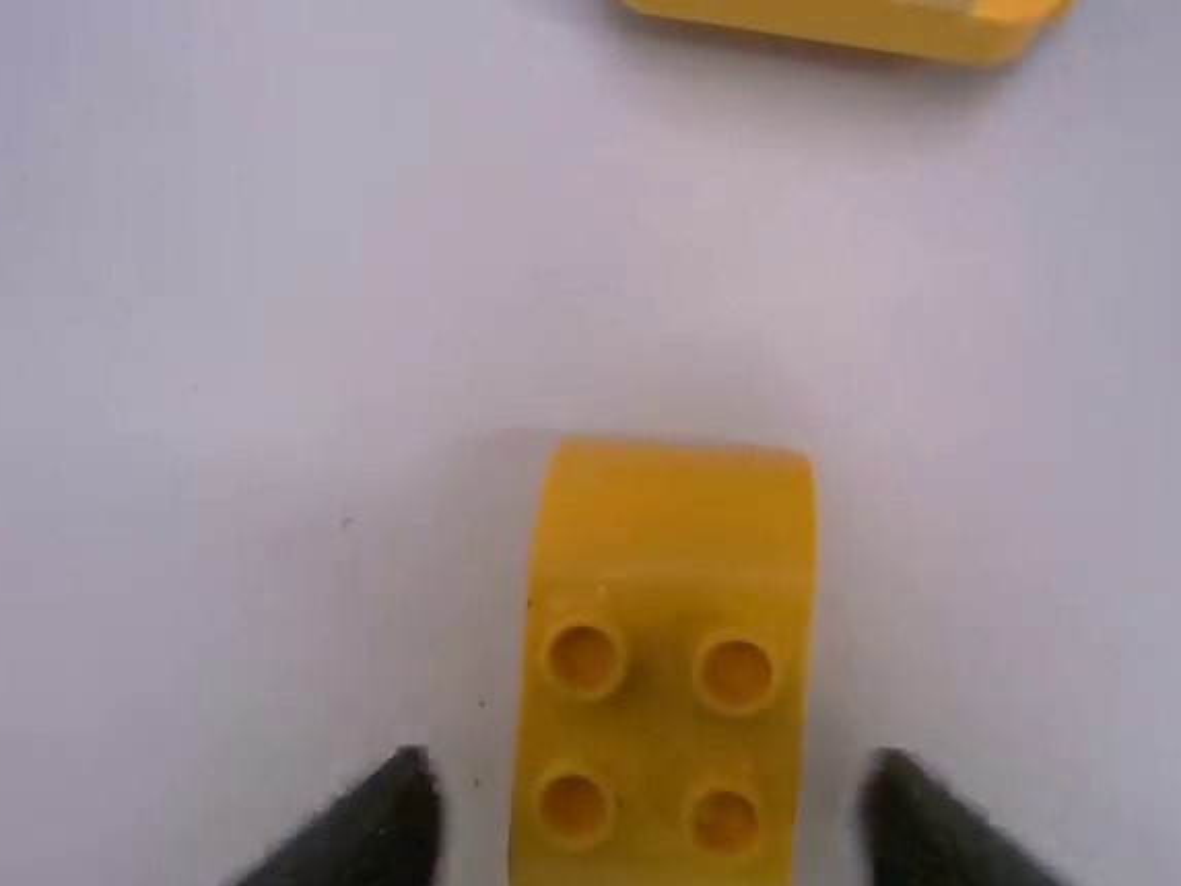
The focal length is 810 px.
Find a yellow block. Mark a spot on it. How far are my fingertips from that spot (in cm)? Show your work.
Where the fingertips would meet: pixel (648, 794), depth ~ 9.5 cm
Yellow block: pixel (670, 592), depth ~ 8.4 cm
Forward = object depth - fingertip depth = 8.4 - 9.5 = -1.1 cm
Right of the fingertips ~ 0.2 cm
Down from the fingertips ~ -2.5 cm
Distance = sqrt(forward**2 + right**2 + down**2) = sqrt((-1.1)**2 + 0.2**2 + (-2.5)**2) = 2.7 cm
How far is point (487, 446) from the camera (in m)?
0.11
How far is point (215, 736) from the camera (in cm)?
11.4
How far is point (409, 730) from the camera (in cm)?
11.2
